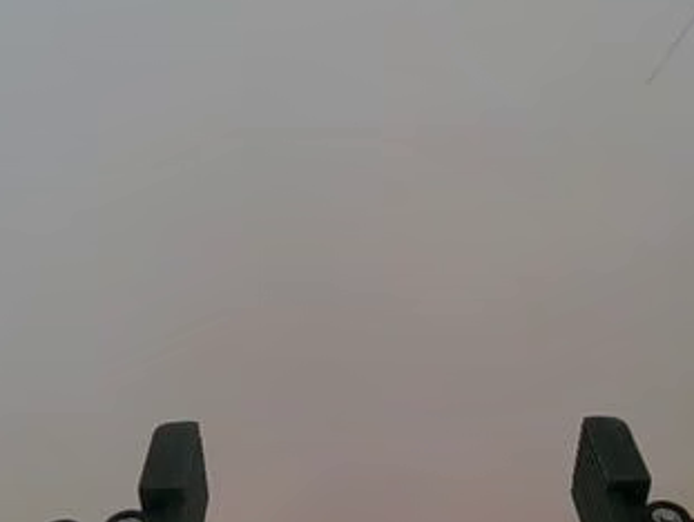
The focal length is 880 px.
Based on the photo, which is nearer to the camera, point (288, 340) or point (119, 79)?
point (119, 79)

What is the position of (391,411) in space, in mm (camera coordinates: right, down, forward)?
(26, 89, 514)

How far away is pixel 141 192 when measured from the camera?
0.439 m

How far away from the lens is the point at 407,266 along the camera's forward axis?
0.509 metres

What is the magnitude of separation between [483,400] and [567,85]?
19.8cm

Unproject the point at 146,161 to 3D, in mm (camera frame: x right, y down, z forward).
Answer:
(-96, -47, 438)

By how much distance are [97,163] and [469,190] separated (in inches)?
8.33

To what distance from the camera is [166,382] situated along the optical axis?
0.453m

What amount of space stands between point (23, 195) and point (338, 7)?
0.185 m

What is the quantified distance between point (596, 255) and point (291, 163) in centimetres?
22.0

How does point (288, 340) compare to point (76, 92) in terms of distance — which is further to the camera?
point (288, 340)

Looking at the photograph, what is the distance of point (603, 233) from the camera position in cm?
57.1

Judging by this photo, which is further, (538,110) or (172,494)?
(538,110)

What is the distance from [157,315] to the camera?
448 mm

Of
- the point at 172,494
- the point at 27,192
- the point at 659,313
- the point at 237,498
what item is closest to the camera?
the point at 172,494

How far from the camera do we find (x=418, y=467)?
1.729ft

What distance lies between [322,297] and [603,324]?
0.207m

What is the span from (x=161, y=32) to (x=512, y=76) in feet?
0.673

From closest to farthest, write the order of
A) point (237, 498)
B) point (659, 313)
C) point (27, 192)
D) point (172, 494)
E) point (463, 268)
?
point (172, 494), point (27, 192), point (237, 498), point (463, 268), point (659, 313)

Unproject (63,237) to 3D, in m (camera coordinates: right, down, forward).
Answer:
(-0.133, -0.010, 0.425)

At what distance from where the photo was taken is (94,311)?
43.4 centimetres

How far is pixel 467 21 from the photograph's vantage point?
0.509 metres

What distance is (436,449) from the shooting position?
0.531m
